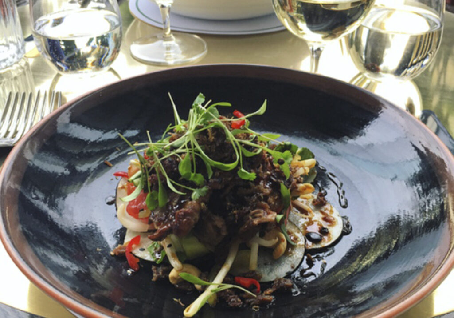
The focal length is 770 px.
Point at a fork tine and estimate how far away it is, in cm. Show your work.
Pixel: (24, 118)
Opposite edges: (15, 143), (30, 93)
Size in the image = sqrt((30 - 15)^2 + (143 - 93)^2) = 52 px
True size: about 3.9 cm
Depth = focal length * true size / size in the image = 770 * 3.9 / 52 = 57.8 cm
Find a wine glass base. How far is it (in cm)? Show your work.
Pixel: (169, 49)
Opposite edges: (131, 50), (206, 48)
Size in the image = sqrt((206 - 131)^2 + (50 - 48)^2) = 75 px
True size: about 7.2 cm
Depth = focal length * true size / size in the image = 770 * 7.2 / 75 = 73.9 cm
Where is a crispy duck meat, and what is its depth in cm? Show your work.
Pixel: (222, 194)
Opposite edges: (151, 219), (291, 176)
Size in the image = sqrt((291 - 151)^2 + (219 - 176)^2) = 146 px
True size: about 8.5 cm
Depth = focal length * true size / size in the image = 770 * 8.5 / 146 = 44.8 cm
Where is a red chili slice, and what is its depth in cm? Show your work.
Pixel: (130, 255)
Opposite edges: (132, 268), (133, 237)
Size in the image = sqrt((133 - 132)^2 + (268 - 237)^2) = 31 px
True size: about 1.8 cm
Depth = focal length * true size / size in the image = 770 * 1.8 / 31 = 44.7 cm
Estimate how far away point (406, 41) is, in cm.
60.5
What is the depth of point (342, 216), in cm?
46.9
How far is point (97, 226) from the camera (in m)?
0.459
